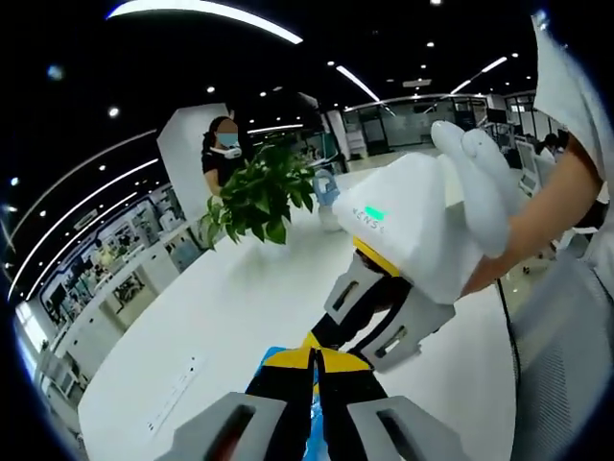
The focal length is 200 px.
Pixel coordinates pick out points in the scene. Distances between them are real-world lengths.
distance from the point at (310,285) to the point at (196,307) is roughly 0.385 m
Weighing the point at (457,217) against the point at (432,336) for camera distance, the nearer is the point at (457,217).
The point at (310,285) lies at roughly 0.485 m from the camera.
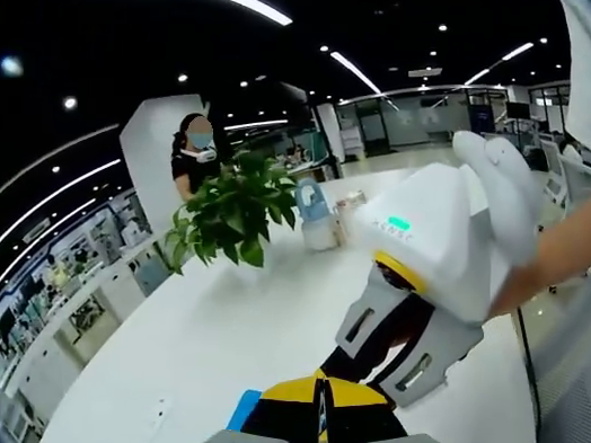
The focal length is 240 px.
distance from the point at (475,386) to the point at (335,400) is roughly 0.274 m
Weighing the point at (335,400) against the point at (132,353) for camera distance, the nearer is the point at (335,400).
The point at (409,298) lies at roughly 0.124 m from the camera.
